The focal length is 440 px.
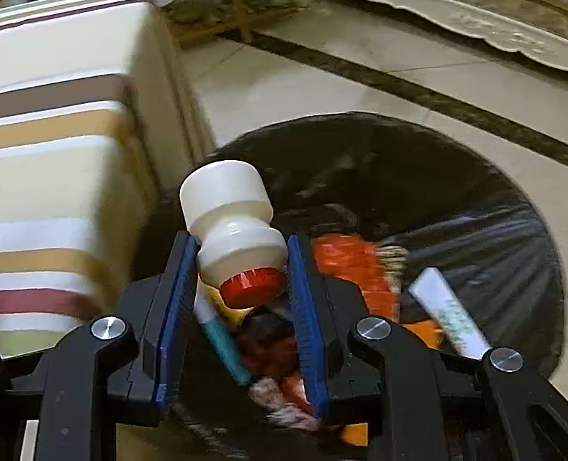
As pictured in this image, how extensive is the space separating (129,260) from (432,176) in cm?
23.6

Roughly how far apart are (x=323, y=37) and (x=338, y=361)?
5.005 ft

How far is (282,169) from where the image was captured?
1.170 ft

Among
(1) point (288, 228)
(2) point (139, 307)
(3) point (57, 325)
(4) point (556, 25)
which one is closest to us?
(2) point (139, 307)

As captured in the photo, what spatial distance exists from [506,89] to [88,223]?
1.414 meters

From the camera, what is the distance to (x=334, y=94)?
124.2 cm

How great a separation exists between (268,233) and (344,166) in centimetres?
26.0

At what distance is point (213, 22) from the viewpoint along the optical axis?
1.379 m

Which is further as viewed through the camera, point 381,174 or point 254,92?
point 254,92

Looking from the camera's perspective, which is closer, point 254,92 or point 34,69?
point 34,69

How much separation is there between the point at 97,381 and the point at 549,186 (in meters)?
1.205

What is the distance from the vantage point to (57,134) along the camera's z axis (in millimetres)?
224

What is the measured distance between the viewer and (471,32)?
1298 millimetres

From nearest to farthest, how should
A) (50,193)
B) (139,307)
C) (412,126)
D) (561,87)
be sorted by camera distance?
(139,307)
(50,193)
(412,126)
(561,87)

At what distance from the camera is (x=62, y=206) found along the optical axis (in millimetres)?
193

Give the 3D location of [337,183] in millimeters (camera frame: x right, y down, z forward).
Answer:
(46, -39, 376)

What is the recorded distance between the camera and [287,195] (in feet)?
1.227

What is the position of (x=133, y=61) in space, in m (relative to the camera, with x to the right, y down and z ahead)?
(-0.105, -0.116, 0.277)

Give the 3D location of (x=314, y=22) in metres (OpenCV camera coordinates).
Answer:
(0.126, -0.761, 1.492)

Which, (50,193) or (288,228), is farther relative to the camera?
(288,228)

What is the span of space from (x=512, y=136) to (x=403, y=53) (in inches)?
19.19

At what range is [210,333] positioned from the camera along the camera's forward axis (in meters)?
0.284

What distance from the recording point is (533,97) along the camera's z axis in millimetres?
1231
